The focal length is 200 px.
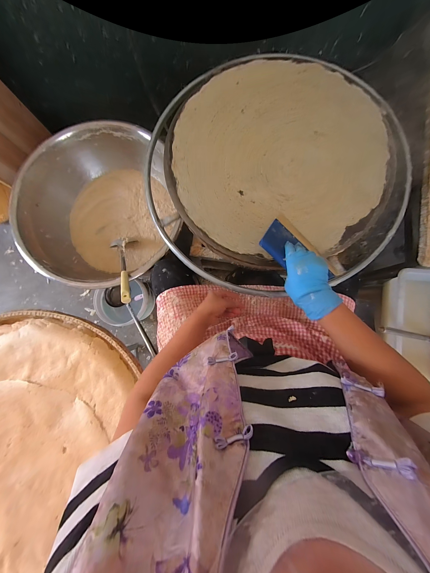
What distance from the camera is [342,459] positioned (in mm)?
177

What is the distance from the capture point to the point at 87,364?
614 millimetres

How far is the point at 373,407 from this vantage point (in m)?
0.209

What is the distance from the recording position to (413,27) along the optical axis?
67.7cm

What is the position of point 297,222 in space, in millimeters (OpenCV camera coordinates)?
(205, -160, 503)

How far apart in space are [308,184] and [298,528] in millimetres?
594

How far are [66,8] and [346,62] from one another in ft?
3.369

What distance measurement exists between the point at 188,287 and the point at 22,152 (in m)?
0.946

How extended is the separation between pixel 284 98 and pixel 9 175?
100.3cm

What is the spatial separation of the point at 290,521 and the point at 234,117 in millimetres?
738

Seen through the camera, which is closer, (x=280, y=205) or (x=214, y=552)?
(x=214, y=552)

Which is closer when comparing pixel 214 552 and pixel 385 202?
pixel 214 552

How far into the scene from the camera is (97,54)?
31.45 inches

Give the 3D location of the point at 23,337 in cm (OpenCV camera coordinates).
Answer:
(-60.6, 16.2, 63.7)

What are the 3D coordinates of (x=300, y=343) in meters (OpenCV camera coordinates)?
(0.205, 0.137, 0.483)

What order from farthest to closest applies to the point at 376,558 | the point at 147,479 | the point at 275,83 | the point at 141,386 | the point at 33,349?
the point at 33,349
the point at 275,83
the point at 141,386
the point at 147,479
the point at 376,558

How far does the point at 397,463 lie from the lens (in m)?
0.155

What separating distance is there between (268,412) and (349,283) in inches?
19.50

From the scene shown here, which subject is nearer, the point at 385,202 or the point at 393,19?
the point at 385,202

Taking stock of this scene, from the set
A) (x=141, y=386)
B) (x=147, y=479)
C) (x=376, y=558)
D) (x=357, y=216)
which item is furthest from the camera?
(x=357, y=216)

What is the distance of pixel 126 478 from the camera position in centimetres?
17.4

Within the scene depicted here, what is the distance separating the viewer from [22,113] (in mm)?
808

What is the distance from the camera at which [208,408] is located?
21.4cm
